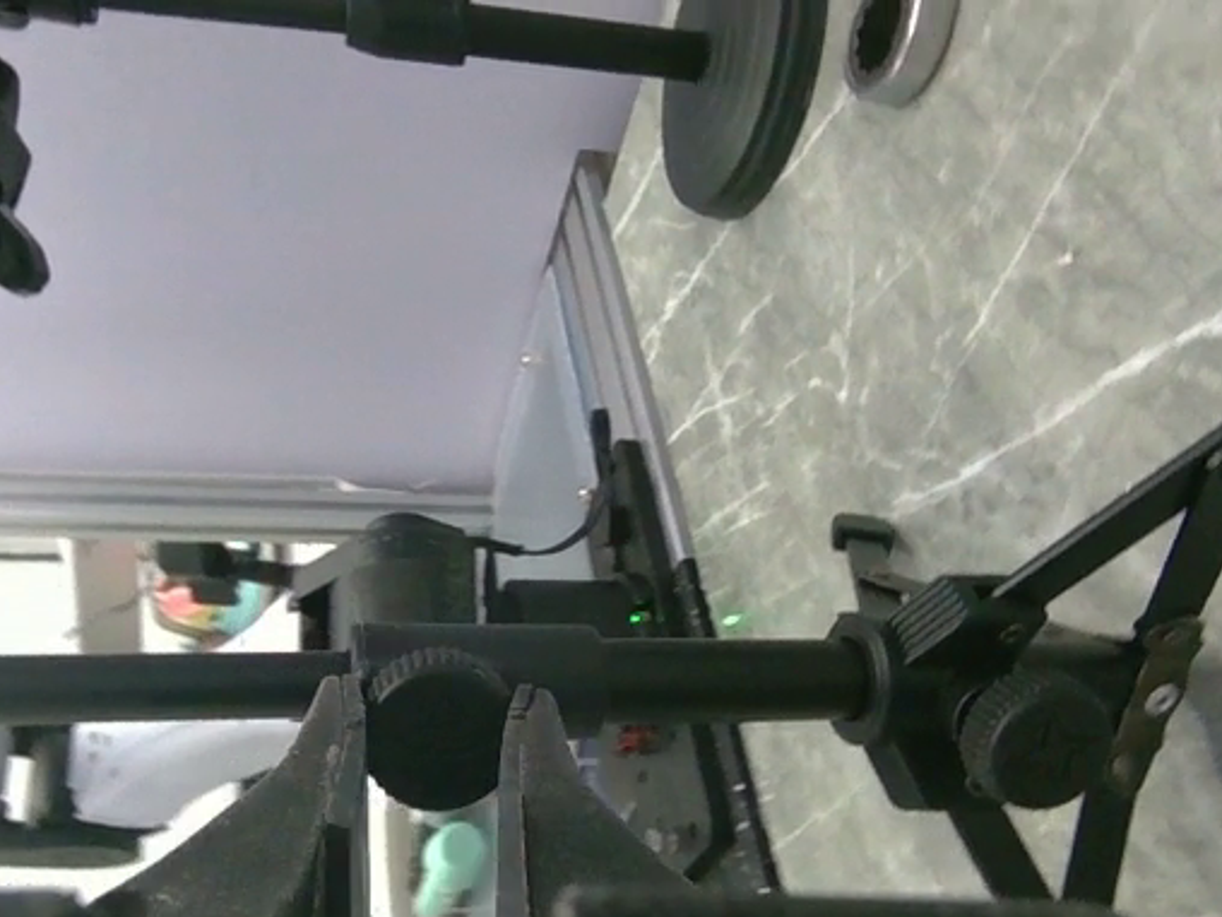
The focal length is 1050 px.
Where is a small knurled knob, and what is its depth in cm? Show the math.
Location: (1035, 723)
Opposite edges: (958, 738), (1112, 738)
Apparent span = 1112 - 958 = 154 px
Physical span ≈ 2.3 cm
Depth = focal length × physical span / apparent span = 1050 × 2.3 / 154 = 15.7 cm
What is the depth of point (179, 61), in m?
0.526
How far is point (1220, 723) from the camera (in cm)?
18.9
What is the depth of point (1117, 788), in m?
0.180
